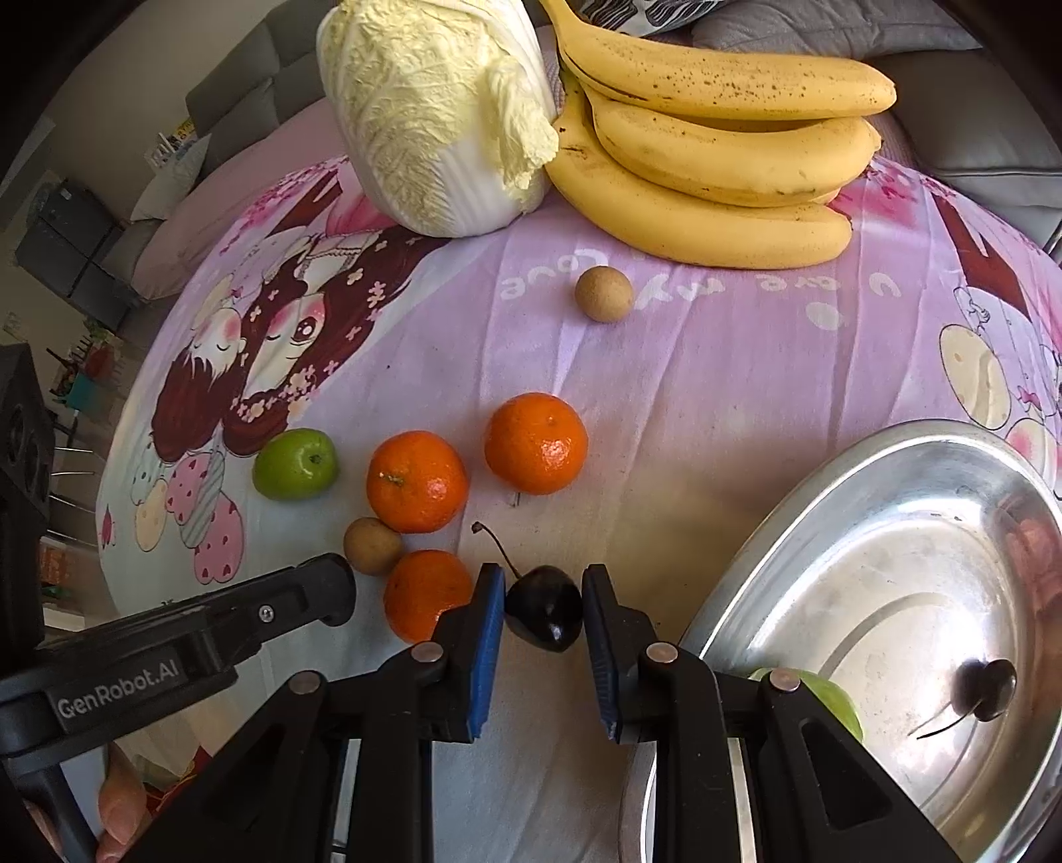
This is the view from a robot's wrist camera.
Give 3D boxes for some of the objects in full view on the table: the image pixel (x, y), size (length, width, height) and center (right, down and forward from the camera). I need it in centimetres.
1. brown longan fruit: [604, 293], [2.4, 2.0, 1.9], [3.2, -5.8, 16.8] cm

